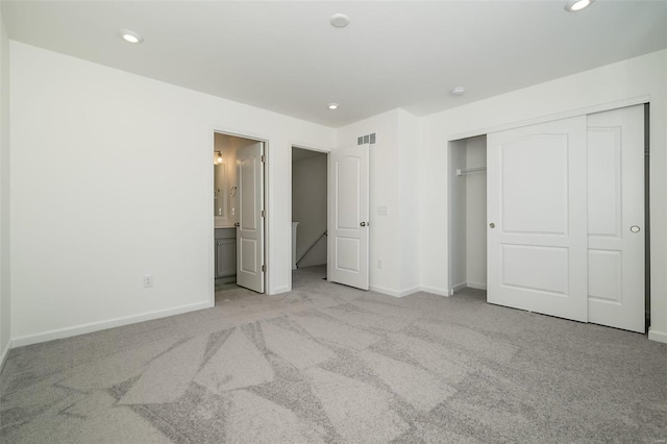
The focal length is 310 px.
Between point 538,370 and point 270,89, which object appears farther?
point 270,89

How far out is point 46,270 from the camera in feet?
8.83

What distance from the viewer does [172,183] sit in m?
3.39

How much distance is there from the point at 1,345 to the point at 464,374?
3.27 meters

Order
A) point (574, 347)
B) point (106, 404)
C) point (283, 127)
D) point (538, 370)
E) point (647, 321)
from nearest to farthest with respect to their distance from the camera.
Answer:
point (106, 404)
point (538, 370)
point (574, 347)
point (647, 321)
point (283, 127)

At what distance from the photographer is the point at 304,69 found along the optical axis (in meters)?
3.03

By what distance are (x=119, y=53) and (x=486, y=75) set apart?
3.50m

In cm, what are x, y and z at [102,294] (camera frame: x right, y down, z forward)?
(-221, 69, 297)

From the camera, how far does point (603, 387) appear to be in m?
1.94

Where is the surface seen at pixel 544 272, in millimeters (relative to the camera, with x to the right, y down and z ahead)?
(2337, 560, 3428)

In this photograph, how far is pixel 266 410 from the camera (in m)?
1.71

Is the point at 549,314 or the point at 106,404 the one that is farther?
the point at 549,314

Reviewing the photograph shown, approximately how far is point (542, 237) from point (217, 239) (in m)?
4.42

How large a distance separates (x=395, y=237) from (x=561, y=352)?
217 centimetres

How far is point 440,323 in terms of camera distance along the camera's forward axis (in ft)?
10.2

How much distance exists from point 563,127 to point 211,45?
3.56 metres

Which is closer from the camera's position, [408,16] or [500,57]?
[408,16]

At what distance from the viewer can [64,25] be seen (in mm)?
2350

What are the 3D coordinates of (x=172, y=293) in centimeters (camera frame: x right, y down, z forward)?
(-177, 79, 341)

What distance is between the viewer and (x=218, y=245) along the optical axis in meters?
4.93

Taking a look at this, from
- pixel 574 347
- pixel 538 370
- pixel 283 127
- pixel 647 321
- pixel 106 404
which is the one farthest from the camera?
pixel 283 127

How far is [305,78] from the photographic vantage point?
3.23m

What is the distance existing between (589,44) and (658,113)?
0.88 m
